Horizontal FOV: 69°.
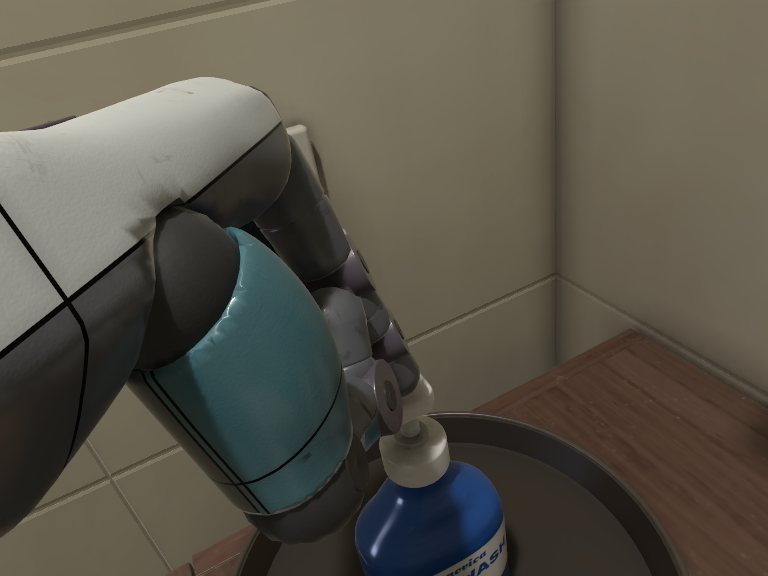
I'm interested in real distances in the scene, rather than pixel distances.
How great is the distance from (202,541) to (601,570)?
0.35 m

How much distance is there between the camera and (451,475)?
0.27m

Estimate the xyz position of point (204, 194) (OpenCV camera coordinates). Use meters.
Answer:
(-0.034, -0.018, 0.104)

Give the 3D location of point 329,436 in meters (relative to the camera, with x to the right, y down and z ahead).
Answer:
(-0.011, 0.031, 0.115)

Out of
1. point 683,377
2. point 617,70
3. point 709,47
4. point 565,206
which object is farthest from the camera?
point 565,206

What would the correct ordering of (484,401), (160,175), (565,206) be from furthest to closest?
(484,401), (565,206), (160,175)

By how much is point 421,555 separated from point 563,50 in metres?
0.39

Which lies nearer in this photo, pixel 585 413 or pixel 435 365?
pixel 585 413

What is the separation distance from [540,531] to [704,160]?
0.27m

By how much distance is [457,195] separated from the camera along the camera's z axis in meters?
0.47

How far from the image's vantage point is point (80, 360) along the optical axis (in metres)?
0.07

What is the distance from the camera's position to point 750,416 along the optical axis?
0.40m

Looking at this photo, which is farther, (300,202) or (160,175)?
(300,202)

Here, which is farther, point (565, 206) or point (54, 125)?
point (565, 206)

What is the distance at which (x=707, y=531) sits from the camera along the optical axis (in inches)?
13.16

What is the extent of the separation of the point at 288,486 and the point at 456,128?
1.253 feet

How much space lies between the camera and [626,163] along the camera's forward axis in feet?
1.43

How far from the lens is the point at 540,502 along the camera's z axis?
0.36 meters

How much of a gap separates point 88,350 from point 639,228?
451mm

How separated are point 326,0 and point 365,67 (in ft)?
0.16

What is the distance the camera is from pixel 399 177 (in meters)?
0.44

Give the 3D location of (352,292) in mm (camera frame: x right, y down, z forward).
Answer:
(-10, 1, 178)

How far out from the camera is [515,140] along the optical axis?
1.568 feet
